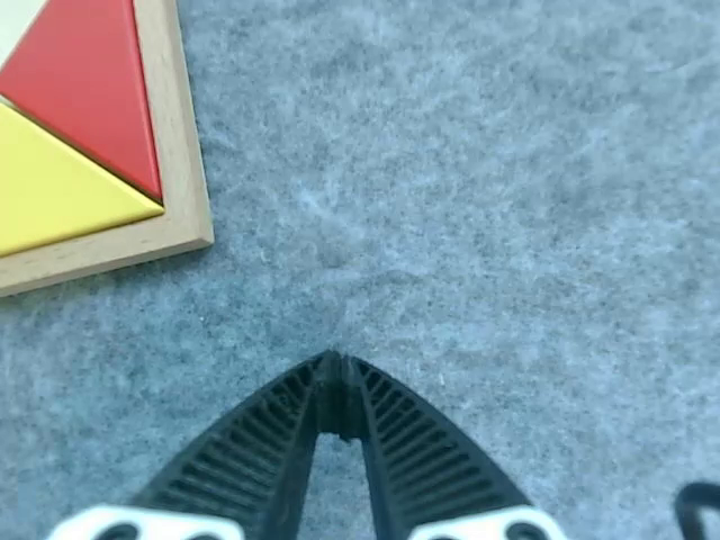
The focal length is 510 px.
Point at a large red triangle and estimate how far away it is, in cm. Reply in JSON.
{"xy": [71, 75], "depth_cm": 14.7}
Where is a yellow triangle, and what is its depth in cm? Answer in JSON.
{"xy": [59, 196], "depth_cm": 14.1}
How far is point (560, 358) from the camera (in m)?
0.128
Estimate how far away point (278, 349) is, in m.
0.138
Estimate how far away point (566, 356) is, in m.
0.128
